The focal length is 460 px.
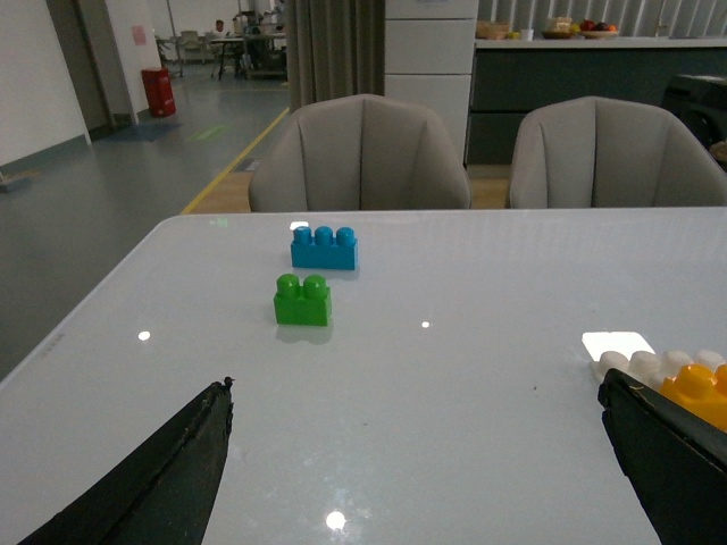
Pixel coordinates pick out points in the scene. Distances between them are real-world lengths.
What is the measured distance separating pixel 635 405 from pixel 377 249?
25.93 inches

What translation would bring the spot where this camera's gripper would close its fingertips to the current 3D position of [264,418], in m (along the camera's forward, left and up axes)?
(0.328, 0.103, -0.111)

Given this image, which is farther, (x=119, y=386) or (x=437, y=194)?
(x=437, y=194)

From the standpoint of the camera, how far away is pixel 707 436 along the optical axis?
0.247 ft

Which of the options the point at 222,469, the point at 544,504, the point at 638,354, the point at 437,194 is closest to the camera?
the point at 222,469

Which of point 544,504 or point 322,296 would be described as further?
point 322,296

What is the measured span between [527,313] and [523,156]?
0.560 m

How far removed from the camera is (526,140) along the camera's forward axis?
40.40 inches

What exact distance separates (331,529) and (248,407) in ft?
0.498

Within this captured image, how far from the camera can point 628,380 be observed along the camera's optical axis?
92 mm

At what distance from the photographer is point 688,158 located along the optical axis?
3.304 ft

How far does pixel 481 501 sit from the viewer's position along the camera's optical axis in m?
0.356

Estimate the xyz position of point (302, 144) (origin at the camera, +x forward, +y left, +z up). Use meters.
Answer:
(1.047, 0.140, 0.311)

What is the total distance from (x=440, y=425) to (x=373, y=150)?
2.545ft

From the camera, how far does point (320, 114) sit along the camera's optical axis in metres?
1.044

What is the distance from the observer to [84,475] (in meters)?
0.385

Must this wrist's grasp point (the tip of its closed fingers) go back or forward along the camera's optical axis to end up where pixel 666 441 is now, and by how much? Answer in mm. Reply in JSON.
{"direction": "back", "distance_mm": 22}

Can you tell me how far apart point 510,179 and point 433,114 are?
0.232 metres

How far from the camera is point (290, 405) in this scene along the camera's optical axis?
443 mm

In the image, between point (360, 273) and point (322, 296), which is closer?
point (322, 296)

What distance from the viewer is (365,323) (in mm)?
563

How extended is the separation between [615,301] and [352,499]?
44.2 cm

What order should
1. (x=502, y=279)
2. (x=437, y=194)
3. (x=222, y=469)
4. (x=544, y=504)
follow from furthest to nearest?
1. (x=437, y=194)
2. (x=502, y=279)
3. (x=544, y=504)
4. (x=222, y=469)

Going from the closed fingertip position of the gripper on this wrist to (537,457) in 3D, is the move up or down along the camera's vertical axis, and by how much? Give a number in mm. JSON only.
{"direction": "down", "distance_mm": 132}

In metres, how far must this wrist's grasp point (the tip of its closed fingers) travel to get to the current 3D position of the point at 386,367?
0.396

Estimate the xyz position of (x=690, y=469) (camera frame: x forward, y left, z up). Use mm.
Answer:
(75, -54, -32)

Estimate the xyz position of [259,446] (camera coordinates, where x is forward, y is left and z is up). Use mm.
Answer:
(401, 92, -149)
